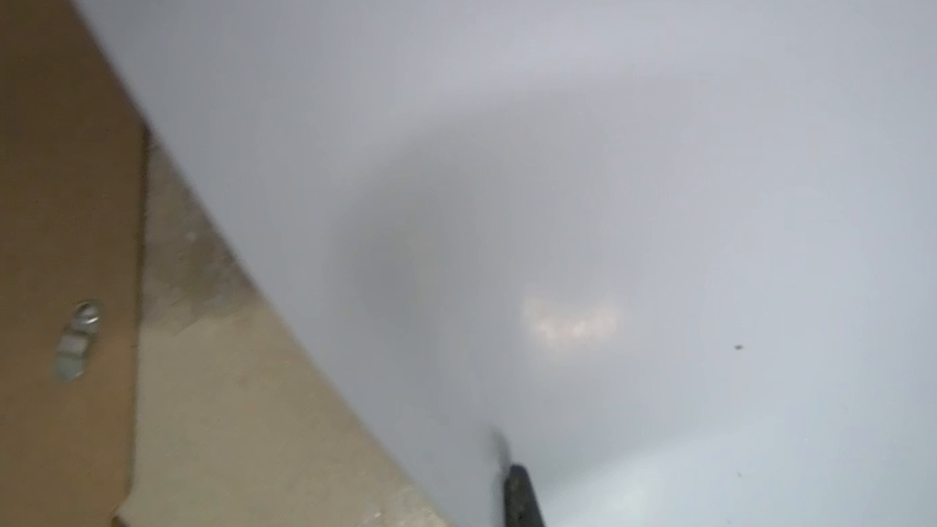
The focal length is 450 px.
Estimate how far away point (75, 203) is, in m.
0.144
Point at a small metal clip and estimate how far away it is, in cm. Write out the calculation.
Location: (76, 340)
Edges: (63, 380), (89, 302)
Size in the image = sqrt((89 - 63)**2 + (380 - 302)**2) = 82 px
Real size ~ 2.5 cm
Depth = focal length * real size / size in the image = 450 * 2.5 / 82 = 13.7 cm
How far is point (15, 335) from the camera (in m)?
0.143
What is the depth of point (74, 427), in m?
0.146
